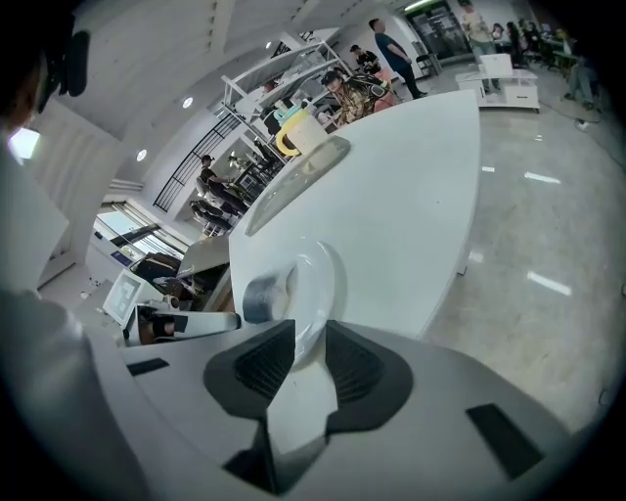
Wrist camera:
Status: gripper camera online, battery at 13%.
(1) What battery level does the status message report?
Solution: The status message reports a battery level of 13%.
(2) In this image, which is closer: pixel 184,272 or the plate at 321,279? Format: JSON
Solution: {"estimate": "plate at 321,279"}
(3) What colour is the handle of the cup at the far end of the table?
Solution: Yellow
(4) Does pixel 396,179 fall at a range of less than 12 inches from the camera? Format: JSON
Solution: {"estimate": true}
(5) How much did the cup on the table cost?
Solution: The photo can't tell us that.
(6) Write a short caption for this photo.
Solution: A gripper at work in a busy workshop
